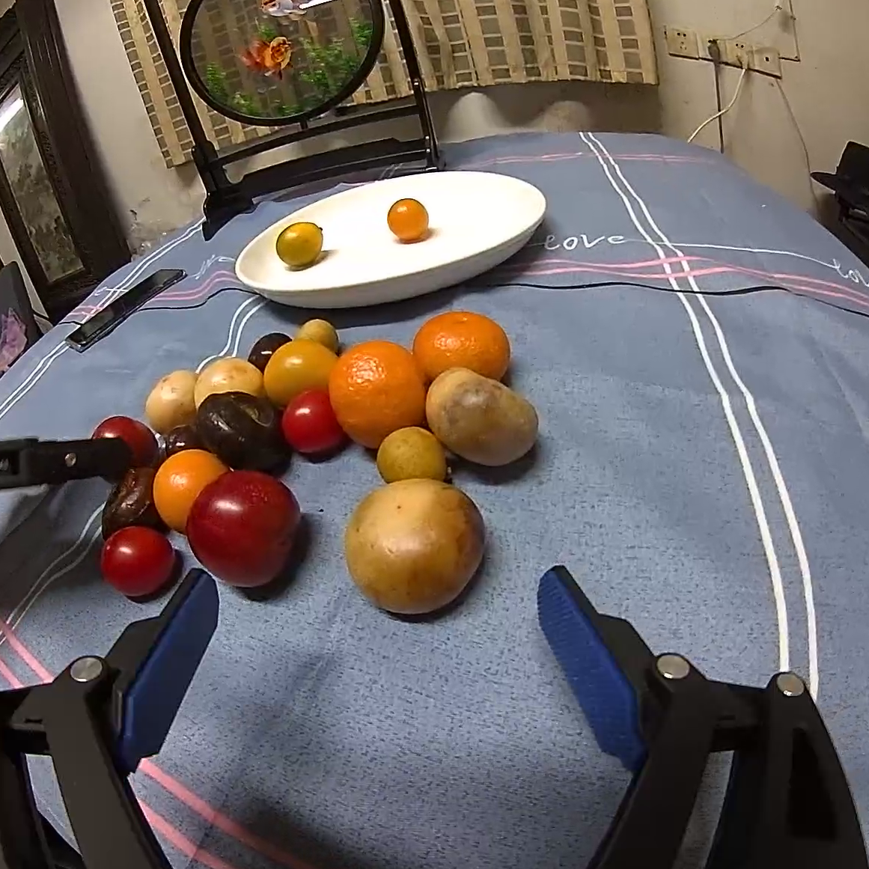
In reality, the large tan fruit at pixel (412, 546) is 0.04 m wide.
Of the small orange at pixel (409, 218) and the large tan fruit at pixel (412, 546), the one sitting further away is the small orange.
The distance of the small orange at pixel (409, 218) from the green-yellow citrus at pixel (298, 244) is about 0.09 m.
